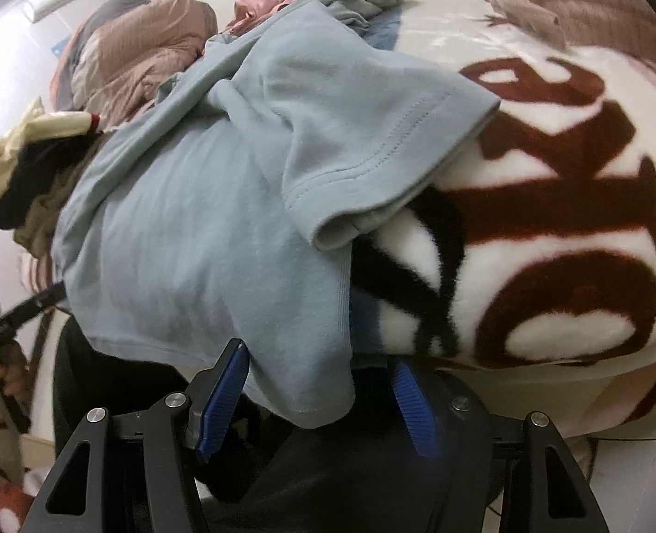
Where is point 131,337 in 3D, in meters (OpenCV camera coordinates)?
(-0.142, 0.051, 0.166)

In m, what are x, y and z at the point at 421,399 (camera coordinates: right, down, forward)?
(0.028, 0.039, 0.075)

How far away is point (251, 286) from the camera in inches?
4.05

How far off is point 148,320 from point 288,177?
0.430ft

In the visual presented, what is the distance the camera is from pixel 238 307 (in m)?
0.11

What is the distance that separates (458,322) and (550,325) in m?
0.03

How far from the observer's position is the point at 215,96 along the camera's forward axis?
5.57 inches

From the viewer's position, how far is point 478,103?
0.234 feet

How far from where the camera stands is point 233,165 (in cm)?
12.0

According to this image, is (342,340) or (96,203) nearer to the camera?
(342,340)

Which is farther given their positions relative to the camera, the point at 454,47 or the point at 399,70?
the point at 454,47

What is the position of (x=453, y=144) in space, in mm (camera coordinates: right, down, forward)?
(38, -36, 74)

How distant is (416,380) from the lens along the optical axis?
83 mm

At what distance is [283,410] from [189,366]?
0.09 meters

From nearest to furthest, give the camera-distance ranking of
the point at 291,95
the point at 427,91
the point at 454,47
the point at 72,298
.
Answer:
1. the point at 427,91
2. the point at 291,95
3. the point at 454,47
4. the point at 72,298

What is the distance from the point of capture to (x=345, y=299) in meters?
0.09

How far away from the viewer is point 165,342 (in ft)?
0.51

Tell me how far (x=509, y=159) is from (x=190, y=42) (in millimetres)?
940

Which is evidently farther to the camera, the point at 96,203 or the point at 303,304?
the point at 96,203

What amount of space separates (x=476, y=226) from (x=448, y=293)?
2.2cm

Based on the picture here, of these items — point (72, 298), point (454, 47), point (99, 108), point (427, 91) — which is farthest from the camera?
point (99, 108)

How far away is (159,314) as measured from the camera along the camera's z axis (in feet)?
0.46

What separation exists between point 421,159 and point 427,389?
69 millimetres
